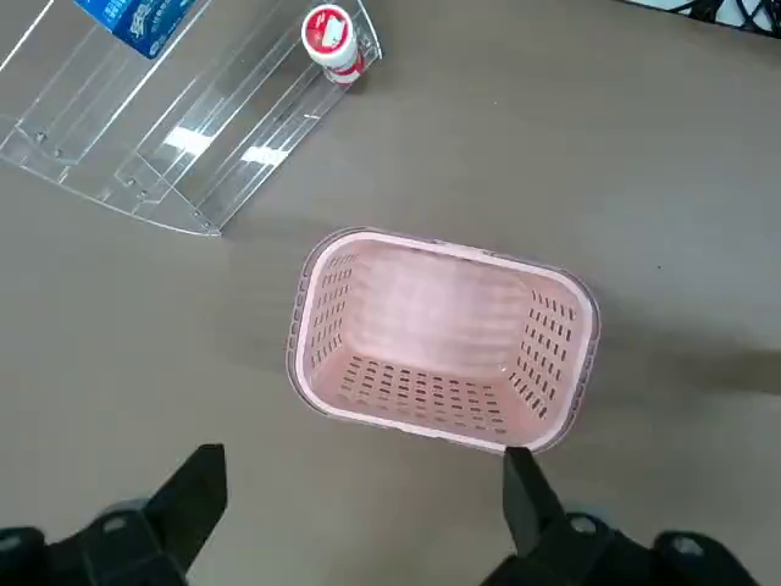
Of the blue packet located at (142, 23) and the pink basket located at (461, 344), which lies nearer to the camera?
blue packet

